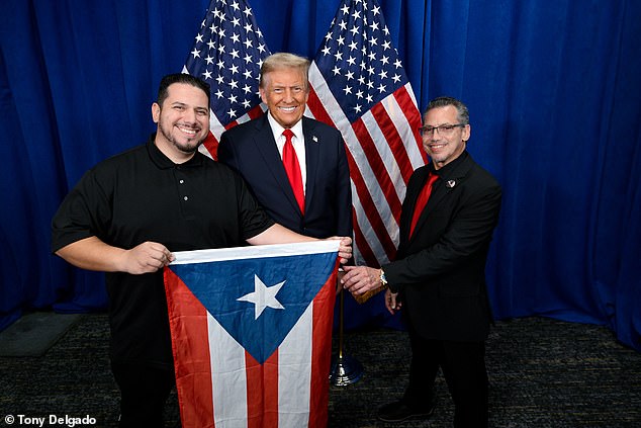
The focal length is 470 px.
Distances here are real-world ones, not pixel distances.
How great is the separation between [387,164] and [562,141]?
1482 millimetres

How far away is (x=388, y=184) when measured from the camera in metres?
3.04

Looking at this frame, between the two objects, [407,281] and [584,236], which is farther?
[584,236]

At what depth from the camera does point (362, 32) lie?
9.50 feet

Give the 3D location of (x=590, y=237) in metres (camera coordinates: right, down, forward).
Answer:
(2.07, 0.18, 3.57)

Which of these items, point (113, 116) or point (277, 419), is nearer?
point (277, 419)

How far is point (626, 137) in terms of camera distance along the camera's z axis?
3373 millimetres

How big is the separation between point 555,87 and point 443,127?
185 cm

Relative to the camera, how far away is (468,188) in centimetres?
198

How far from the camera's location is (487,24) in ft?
10.7

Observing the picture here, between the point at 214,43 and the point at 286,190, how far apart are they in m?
1.15

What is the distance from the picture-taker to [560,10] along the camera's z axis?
3.25 metres

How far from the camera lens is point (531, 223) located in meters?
3.63

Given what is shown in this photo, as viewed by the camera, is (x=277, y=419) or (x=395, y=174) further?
(x=395, y=174)

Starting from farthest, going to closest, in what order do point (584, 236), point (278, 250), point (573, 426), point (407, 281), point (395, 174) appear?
point (584, 236)
point (395, 174)
point (573, 426)
point (407, 281)
point (278, 250)

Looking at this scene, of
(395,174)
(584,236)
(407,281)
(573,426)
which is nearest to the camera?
(407,281)

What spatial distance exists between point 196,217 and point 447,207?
41.6 inches

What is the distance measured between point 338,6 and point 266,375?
2.40 metres

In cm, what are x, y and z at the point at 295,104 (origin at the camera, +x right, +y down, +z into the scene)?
(-12, -53, 228)

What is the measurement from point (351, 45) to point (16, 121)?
8.25 feet

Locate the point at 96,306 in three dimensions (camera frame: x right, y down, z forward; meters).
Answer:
(-1.78, 0.73, 3.71)

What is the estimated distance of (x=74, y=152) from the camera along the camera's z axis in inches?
135

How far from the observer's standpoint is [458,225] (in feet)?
6.55
